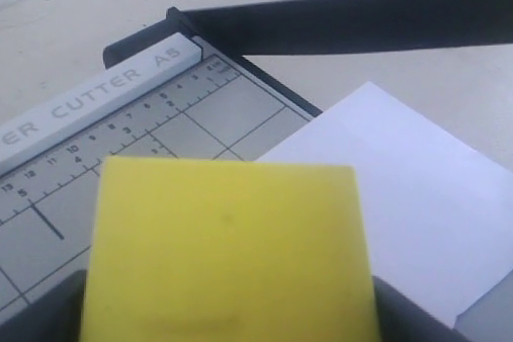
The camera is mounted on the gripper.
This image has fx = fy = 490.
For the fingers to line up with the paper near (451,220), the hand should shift 3.6 in right.
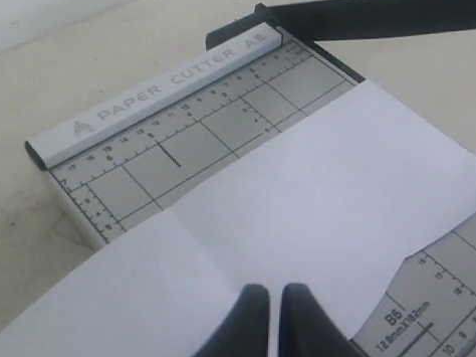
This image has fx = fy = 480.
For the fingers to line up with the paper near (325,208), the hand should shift 1.1 in right.
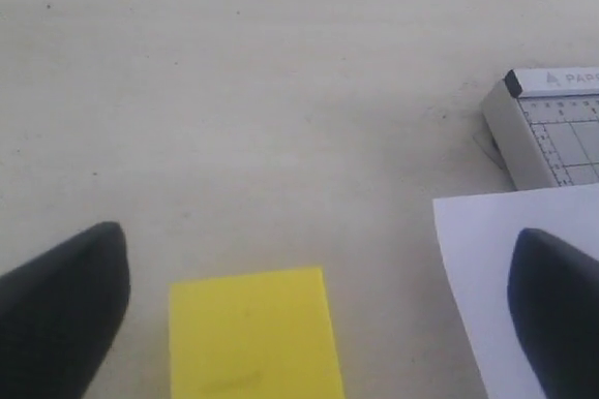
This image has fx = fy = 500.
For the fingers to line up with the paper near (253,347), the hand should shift 1.0 in left.
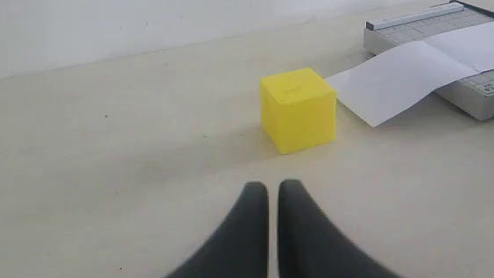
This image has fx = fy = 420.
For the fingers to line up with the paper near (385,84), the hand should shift 5.5 in right.
